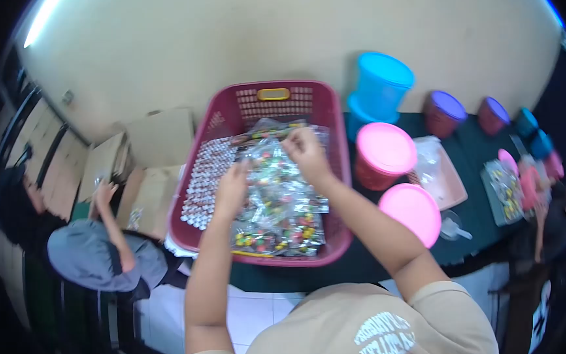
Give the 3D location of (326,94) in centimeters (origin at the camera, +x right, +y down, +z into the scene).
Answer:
(13.5, -25.6, 57.6)

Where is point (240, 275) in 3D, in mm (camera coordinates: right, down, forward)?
(-151, 340, 624)

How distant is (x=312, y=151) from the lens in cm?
36.2

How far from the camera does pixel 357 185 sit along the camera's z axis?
0.765 meters

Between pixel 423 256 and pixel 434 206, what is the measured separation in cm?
30.9

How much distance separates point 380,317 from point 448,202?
75.4cm

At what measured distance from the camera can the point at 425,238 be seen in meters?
0.445

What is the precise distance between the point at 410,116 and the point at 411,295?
35.12 inches

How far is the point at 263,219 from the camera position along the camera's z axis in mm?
600

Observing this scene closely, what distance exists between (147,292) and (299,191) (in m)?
0.750

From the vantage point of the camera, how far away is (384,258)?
1.027ft

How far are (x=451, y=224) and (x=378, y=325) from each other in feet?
2.239

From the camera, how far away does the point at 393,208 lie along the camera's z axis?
489 millimetres

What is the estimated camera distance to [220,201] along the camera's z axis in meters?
0.365

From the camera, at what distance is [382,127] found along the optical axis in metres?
0.609

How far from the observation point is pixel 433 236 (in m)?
0.446

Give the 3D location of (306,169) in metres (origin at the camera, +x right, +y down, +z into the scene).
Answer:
(0.042, -0.013, 0.352)

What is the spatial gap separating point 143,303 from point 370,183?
2.006 metres
